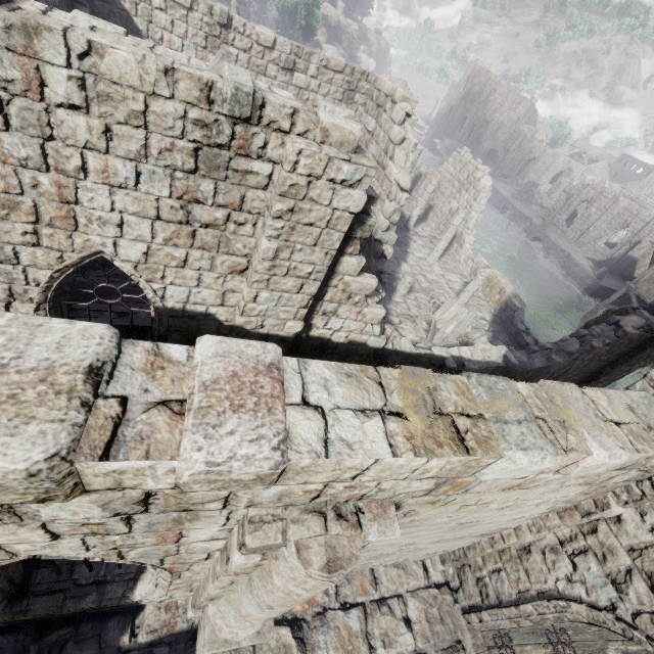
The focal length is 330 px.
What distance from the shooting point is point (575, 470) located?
3.14 meters

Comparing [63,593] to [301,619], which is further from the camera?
[301,619]

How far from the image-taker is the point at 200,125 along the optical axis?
411cm

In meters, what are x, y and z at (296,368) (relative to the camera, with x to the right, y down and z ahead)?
(-0.22, 0.30, 2.38)

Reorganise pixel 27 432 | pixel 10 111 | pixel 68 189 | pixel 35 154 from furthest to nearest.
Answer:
1. pixel 68 189
2. pixel 35 154
3. pixel 10 111
4. pixel 27 432

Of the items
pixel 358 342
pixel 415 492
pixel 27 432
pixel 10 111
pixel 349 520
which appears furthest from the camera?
pixel 358 342

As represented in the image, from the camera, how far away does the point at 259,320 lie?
21.4ft

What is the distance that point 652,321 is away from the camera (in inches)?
436

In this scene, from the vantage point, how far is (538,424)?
9.60 feet

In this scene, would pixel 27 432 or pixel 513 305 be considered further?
pixel 513 305

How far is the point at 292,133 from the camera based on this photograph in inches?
173

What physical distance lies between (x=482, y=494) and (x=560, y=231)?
171 ft

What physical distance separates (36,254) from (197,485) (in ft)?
17.1

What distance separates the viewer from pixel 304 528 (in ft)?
8.21

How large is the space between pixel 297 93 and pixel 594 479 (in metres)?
14.2

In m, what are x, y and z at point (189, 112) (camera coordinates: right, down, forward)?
(-1.68, -2.61, 3.99)

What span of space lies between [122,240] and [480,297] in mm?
18022

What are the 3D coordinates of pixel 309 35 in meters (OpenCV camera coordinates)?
(-3.11, -50.69, 56.81)

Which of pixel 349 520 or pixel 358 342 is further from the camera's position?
pixel 358 342

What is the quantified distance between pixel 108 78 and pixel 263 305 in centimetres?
370

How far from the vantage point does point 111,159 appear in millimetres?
4195

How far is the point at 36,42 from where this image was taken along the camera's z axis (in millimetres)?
3297

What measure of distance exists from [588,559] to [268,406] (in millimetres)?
6336
